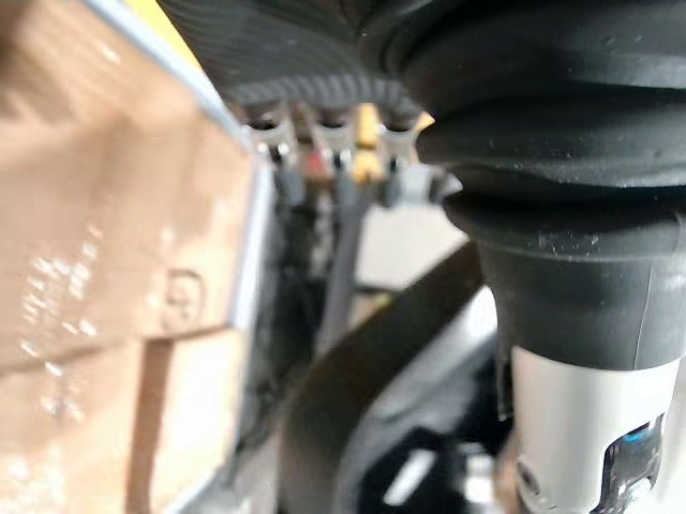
Question: Can you estimate how far the cardboard box at (97,213) is from pixel (155,289) in centimeters?
Answer: 12.3

Question: Give me the range from the camera to pixel (532,459). (in centimeters)
Answer: 7.5

Question: what depth is the cardboard box at (97,213) at
(in centimeters)
Answer: 26.2

Question: How far into the scene is pixel (526,424), counting from the camera in centimeters?
Answer: 7.3

Question: Please report the distance between the lens and pixel (155,136). (in centimeters)
Answer: 30.7

Question: Need depth of pixel (155,289) from the camera. (in centimeters)
Answer: 36.3

